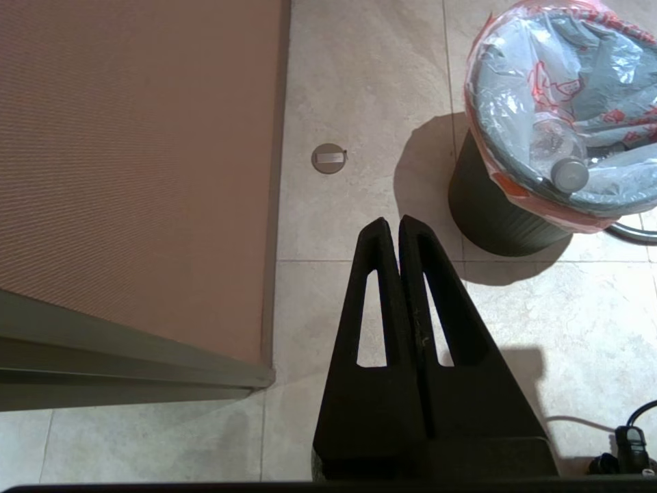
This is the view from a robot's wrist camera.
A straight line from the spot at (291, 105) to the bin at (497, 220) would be 44.4cm long.
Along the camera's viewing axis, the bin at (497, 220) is 59.8cm out.
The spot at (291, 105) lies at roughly 84.0cm from the camera.
